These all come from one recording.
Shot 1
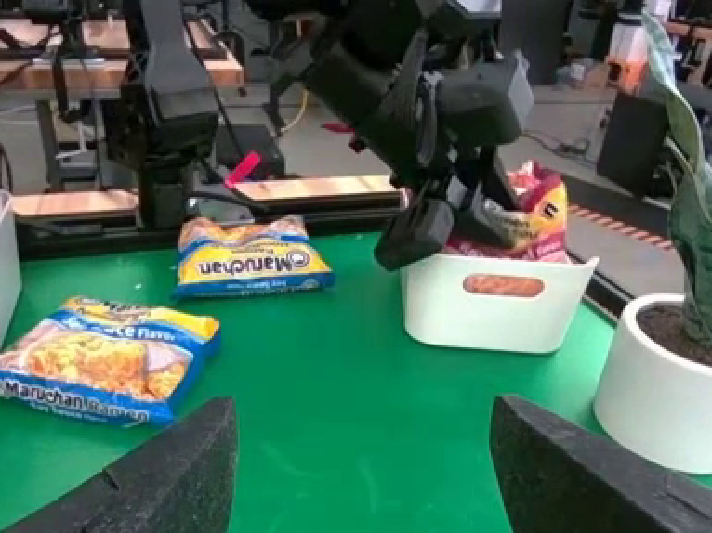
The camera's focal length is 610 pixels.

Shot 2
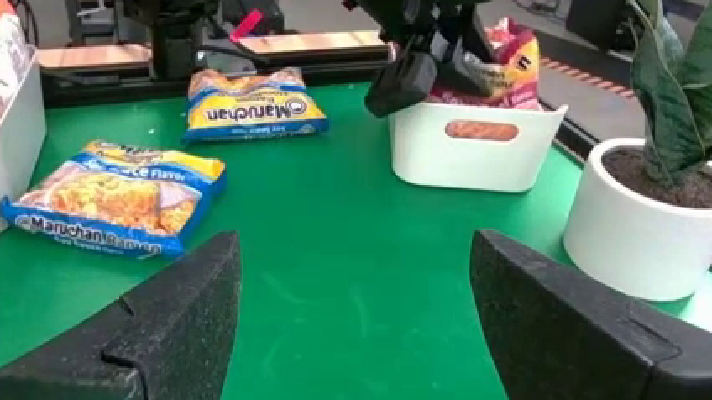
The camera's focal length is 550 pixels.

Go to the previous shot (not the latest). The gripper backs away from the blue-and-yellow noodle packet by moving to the right.
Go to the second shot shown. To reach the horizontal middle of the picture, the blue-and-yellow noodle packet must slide right.
